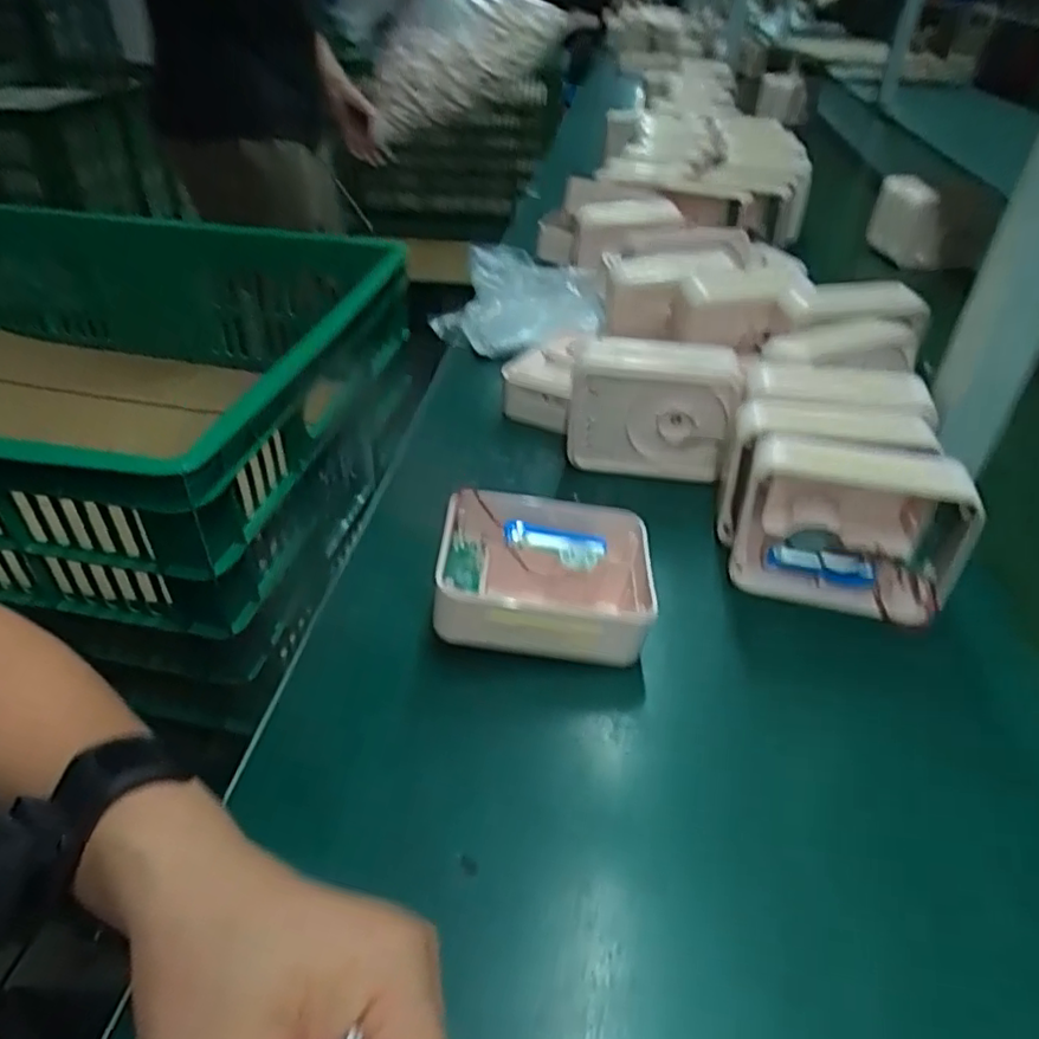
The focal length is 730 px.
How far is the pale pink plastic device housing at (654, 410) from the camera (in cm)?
58.0
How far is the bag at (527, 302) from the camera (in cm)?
82.2
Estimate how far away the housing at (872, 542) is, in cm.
46.9
